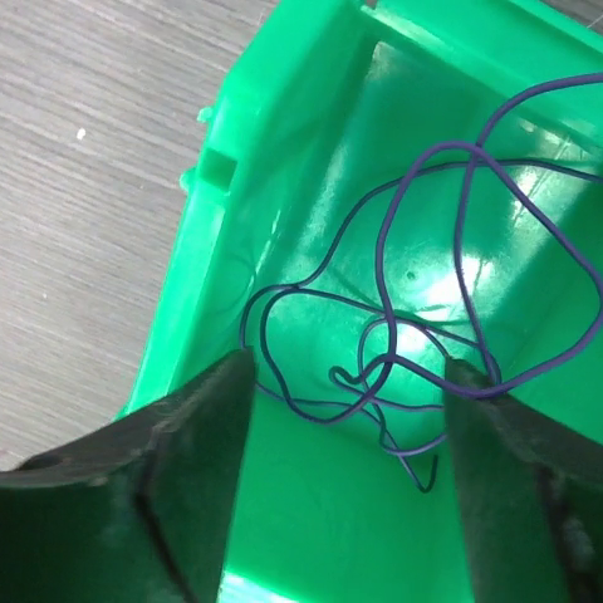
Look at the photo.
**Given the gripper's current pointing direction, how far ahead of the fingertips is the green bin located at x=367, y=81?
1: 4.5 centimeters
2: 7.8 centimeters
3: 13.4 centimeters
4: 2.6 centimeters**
2

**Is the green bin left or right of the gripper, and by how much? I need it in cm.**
Right by 0.6 centimeters.

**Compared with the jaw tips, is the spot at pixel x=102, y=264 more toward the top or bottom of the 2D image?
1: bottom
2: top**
2

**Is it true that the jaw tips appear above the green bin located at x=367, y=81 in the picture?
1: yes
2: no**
2

